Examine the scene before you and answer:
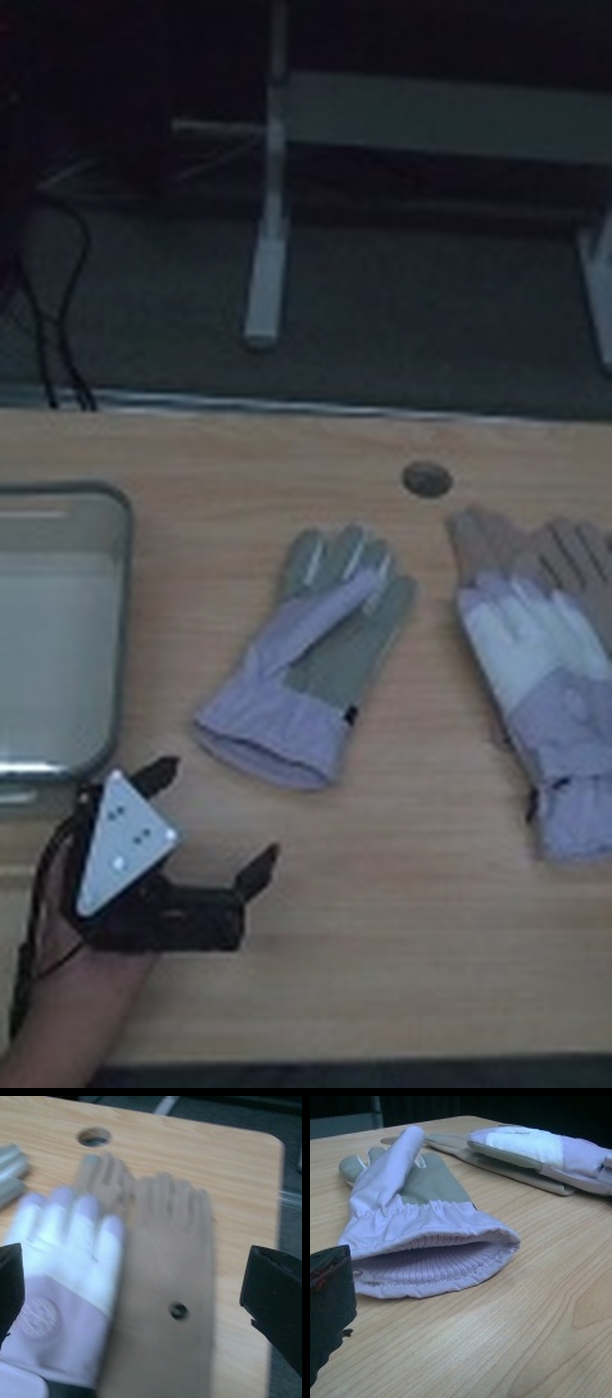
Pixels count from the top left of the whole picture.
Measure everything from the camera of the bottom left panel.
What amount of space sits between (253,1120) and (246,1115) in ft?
0.181

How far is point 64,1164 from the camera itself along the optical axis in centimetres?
34.6

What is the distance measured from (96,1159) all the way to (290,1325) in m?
0.314

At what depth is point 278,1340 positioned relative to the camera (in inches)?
3.34

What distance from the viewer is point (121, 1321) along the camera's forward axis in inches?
8.78

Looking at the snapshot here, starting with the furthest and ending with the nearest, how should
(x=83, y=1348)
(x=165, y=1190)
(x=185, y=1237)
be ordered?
1. (x=165, y=1190)
2. (x=185, y=1237)
3. (x=83, y=1348)

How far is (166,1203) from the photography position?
29.5 centimetres

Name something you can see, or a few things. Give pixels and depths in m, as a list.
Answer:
- white glove (65, 1266): 0.210 m

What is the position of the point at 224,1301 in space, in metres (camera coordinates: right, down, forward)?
(0.063, 0.048, 0.254)

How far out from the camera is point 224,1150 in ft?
1.255

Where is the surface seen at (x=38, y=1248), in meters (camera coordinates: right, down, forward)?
(-0.091, 0.002, 0.210)

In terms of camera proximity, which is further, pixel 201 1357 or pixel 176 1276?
pixel 176 1276

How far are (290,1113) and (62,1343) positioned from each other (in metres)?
1.820

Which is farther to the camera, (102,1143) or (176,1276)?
(102,1143)

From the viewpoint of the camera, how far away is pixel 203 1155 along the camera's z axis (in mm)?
374

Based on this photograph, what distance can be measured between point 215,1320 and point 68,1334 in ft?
0.410

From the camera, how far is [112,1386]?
19.9cm

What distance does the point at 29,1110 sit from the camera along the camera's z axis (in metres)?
0.417
